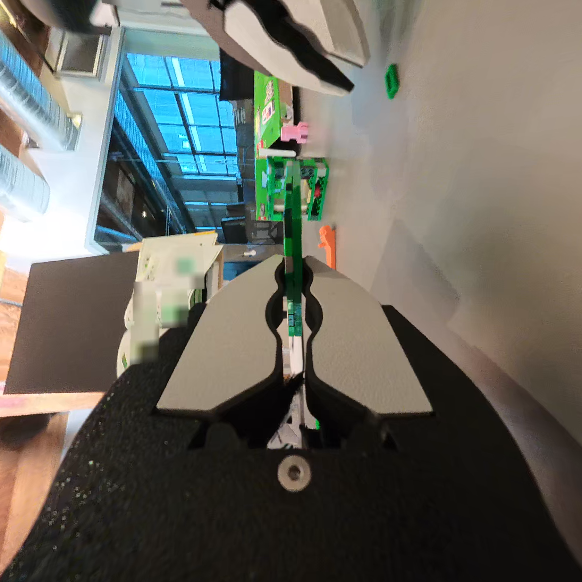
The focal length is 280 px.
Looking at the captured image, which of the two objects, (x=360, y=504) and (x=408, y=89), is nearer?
(x=360, y=504)

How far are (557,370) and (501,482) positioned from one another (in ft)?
0.136

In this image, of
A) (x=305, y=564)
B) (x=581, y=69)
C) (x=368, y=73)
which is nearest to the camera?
(x=305, y=564)

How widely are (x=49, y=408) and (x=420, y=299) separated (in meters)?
3.136

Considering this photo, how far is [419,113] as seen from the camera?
0.132 meters

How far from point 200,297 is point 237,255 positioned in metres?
3.684

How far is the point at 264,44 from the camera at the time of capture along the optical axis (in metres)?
0.160

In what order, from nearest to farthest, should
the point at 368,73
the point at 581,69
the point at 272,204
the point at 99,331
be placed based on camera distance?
the point at 581,69
the point at 368,73
the point at 272,204
the point at 99,331

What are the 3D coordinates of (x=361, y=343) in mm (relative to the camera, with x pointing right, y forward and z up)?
(20, 82, -15)

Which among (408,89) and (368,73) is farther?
(368,73)

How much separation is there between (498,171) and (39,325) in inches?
31.42

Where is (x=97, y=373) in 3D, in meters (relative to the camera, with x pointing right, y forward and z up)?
(-0.377, 0.552, -0.157)

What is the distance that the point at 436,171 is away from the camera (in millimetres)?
121

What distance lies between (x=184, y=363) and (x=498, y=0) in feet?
0.492

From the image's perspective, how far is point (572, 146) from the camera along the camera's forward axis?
6.9cm

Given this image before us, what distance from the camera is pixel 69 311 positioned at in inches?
23.41

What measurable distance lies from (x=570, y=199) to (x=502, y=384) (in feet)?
0.192

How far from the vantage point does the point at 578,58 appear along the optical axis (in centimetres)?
6.6

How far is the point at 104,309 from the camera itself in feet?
1.904

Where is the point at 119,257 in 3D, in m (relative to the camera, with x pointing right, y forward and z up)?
(-0.371, 0.603, 0.075)

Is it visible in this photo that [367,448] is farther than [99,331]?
No

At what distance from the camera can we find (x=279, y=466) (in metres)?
0.052

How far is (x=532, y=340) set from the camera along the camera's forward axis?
8.2 cm
